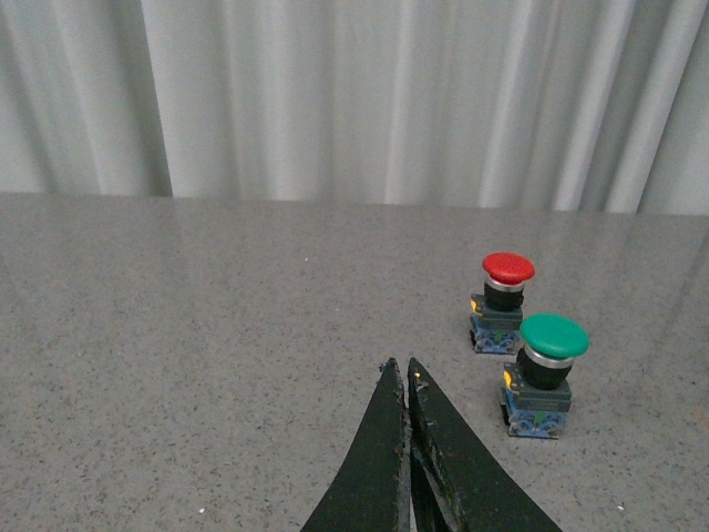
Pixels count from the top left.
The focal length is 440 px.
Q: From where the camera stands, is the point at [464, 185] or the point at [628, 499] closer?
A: The point at [628, 499] is closer.
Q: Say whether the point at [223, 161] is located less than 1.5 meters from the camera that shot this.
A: Yep
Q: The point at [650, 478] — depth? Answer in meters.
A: I'd say 0.259 meters.
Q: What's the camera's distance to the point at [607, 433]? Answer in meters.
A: Its depth is about 0.287 meters.
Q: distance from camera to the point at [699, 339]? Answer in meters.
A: Maybe 0.381 meters.
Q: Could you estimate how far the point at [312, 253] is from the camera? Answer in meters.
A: It's roughly 0.515 meters from the lens.
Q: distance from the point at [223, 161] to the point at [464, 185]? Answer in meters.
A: 0.364 meters or so.
